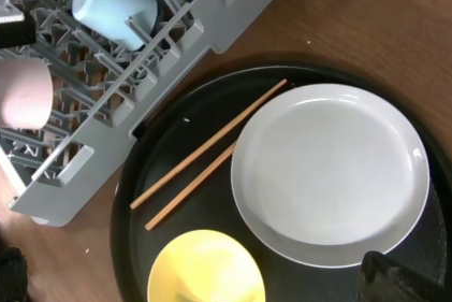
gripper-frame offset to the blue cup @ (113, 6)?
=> left: 9.3cm, up: 4.4cm, forward: 36.5cm
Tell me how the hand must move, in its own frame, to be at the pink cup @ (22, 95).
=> left: 15.8cm, down: 2.5cm, forward: 23.8cm
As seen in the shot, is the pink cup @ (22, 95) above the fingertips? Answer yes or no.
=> yes
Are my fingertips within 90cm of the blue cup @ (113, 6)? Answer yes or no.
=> yes
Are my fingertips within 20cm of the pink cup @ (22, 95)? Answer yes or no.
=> no
